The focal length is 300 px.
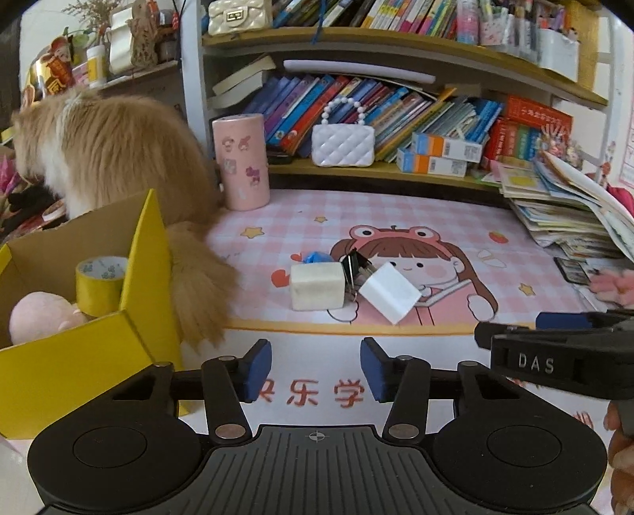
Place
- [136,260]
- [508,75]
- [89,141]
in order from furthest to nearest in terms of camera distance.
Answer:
[508,75], [89,141], [136,260]

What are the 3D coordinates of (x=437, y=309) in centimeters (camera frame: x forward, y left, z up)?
(30.6, -13.1, -4.0)

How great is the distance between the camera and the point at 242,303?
1.034ft

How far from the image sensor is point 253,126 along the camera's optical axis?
0.427 meters

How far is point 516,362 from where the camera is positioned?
12.2 centimetres

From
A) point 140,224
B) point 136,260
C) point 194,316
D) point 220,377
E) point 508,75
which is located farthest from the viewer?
point 508,75

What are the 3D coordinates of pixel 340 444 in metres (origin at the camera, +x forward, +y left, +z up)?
(0.056, -0.005, -0.037)

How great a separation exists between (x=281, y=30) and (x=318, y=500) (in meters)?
0.617

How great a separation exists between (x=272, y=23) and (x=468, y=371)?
624mm

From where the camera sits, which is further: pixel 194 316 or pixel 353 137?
pixel 353 137

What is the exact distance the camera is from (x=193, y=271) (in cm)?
31.2

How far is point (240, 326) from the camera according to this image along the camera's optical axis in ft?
0.941

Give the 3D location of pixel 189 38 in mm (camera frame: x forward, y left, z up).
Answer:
(399, 252, 457)

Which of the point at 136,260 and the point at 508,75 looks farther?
the point at 508,75

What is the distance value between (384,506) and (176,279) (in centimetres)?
31.1

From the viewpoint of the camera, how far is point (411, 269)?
0.364 meters

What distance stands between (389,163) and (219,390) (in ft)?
2.032

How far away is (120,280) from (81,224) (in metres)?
0.103

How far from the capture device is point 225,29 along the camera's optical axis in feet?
1.311

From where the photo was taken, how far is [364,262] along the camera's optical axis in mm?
310

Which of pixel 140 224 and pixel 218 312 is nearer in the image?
pixel 140 224

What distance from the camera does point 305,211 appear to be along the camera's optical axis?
1.628 feet

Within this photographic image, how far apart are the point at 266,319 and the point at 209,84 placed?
1.744 feet
